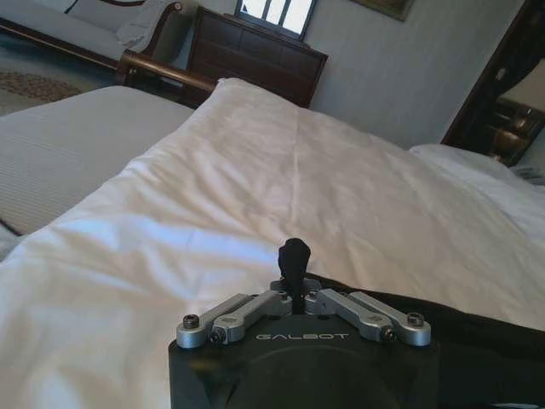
From where the picture was taken, the point at x=268, y=37 is about 285 centimetres away.
From where the picture was taken, the point at x=149, y=158 is about 59 centimetres away.
From where the picture was taken, the point at x=222, y=259 is about 41 centimetres away.
From where the picture was taken, the point at x=100, y=394 is about 24 centimetres away.
